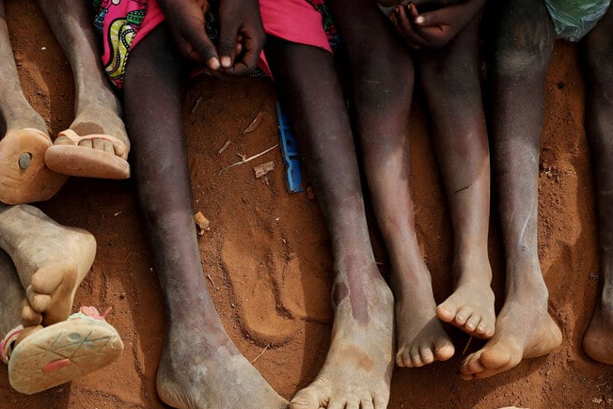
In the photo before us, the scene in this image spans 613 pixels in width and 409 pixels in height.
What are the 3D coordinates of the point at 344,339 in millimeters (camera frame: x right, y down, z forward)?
(97, 345, 2080)

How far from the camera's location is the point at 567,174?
94.2 inches

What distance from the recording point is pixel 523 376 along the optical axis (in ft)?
7.32

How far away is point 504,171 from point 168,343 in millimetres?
1025

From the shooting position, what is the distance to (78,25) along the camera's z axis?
2290mm

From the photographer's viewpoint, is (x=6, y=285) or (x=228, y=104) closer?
(x=6, y=285)

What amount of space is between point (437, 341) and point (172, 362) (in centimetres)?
67

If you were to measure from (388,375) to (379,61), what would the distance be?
859 millimetres

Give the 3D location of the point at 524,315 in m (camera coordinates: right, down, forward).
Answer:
(0.56, 0.29, 2.10)

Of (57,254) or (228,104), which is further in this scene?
(228,104)

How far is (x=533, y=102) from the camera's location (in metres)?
2.32

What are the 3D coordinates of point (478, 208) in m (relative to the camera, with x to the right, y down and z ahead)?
(0.47, 0.01, 2.21)

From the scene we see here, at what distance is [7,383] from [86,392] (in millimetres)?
200

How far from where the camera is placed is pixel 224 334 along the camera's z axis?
2.10 metres

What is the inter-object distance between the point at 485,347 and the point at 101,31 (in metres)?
1.36

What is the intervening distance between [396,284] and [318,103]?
535mm

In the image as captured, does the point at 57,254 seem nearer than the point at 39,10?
Yes

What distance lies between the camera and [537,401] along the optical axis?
2.22 metres

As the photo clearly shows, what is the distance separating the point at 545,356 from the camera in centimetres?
225

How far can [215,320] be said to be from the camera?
2107 millimetres

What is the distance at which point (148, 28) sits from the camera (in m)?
2.18
